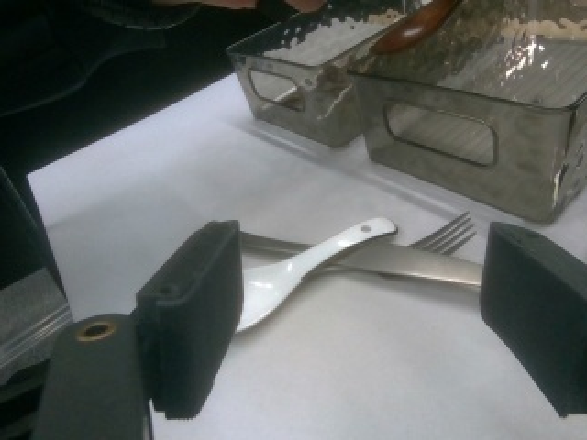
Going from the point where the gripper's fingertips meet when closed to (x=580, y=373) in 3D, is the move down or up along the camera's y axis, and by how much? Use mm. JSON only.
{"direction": "down", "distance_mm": 20}

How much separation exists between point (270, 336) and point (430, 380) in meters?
0.09

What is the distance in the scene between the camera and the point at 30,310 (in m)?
1.39

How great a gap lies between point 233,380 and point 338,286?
7.7cm

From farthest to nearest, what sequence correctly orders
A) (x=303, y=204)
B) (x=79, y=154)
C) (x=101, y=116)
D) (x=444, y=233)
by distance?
(x=101, y=116)
(x=79, y=154)
(x=303, y=204)
(x=444, y=233)

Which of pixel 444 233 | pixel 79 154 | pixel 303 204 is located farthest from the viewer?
pixel 79 154

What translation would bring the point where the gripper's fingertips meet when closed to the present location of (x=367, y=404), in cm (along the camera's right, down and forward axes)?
(1.6, 7.8, 6.9)

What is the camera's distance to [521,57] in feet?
1.24

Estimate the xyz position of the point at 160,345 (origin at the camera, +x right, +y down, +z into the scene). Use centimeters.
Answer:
(-2.2, 2.1, 7.0)

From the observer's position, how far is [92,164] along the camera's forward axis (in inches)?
18.77

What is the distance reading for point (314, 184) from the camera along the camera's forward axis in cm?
32.3

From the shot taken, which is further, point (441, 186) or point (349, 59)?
point (349, 59)

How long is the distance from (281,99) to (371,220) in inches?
7.31

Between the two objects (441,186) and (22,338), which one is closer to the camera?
(441,186)

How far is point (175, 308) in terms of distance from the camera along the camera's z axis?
0.07 meters

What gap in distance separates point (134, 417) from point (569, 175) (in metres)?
0.23

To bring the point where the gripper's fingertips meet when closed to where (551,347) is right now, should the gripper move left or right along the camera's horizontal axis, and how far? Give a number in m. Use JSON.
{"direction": "right", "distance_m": 0.031}

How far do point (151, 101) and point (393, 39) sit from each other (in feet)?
3.86

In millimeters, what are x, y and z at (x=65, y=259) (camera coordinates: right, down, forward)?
(-189, 33, 346)

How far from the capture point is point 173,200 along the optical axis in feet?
1.21

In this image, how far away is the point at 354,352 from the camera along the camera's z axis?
202 millimetres

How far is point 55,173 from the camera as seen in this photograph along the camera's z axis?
483 mm

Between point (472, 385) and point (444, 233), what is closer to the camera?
point (472, 385)

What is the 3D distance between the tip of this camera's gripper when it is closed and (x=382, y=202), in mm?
177

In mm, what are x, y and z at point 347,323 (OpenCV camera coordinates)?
(30, 57, 216)

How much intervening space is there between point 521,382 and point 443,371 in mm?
33

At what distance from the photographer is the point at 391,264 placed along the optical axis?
8.72 inches
